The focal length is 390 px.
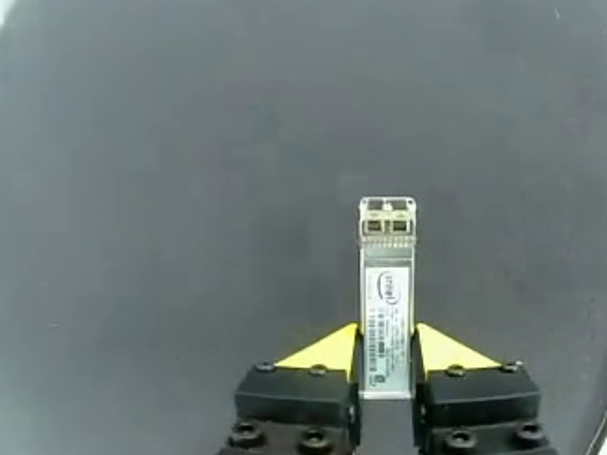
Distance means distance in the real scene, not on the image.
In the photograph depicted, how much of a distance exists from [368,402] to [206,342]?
59mm

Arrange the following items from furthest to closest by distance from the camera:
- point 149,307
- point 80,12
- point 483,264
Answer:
1. point 80,12
2. point 149,307
3. point 483,264

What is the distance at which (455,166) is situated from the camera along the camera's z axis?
0.120 metres

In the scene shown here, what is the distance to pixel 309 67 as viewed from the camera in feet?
0.435

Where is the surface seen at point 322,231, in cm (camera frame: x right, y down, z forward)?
(0.6, 0.1, 12.8)

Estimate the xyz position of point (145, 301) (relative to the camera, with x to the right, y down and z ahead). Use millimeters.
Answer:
(-61, 29, 139)

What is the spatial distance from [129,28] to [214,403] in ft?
0.524

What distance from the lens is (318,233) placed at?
128 millimetres

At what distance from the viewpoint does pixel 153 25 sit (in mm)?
148

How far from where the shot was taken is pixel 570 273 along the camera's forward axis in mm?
110

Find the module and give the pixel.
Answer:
[387, 277]

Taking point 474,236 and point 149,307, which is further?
point 149,307

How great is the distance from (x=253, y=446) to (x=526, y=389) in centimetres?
5.8

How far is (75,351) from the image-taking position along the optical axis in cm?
14.5

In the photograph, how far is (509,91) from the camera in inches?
4.62

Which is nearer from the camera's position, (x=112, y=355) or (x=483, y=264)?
(x=483, y=264)

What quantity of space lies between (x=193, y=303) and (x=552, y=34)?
0.169 m

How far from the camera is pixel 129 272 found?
0.464 ft
